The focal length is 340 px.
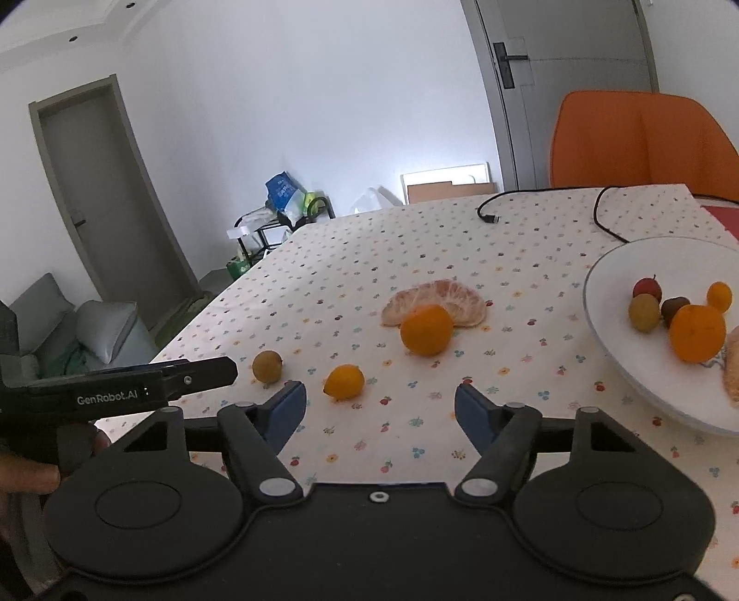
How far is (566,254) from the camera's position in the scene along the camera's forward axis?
1.015 ft

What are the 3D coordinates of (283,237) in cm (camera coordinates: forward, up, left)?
(199.2, 41.9, 58.1)

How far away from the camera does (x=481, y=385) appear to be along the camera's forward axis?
0.212 m

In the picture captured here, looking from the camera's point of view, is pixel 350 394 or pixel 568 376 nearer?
pixel 568 376

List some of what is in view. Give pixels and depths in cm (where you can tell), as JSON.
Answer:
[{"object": "white plate", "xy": [614, 342]}, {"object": "kumquat", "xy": [344, 382], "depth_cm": 23.1}]

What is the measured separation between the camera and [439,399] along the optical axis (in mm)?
213

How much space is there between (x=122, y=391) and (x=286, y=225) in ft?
6.313

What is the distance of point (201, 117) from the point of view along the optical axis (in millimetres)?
1830

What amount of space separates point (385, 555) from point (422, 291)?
0.260 meters

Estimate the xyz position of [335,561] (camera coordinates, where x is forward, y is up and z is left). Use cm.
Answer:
(4.0, -3.7, 0.6)

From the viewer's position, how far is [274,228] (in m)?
2.020

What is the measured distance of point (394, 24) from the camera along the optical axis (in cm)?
124.1

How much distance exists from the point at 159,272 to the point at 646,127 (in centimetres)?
289.4

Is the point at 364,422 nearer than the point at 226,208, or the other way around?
the point at 364,422

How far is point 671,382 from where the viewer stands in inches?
5.99

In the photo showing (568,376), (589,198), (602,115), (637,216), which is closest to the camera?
(568,376)

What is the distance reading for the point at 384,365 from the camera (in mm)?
255

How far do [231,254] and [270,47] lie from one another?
1540 mm
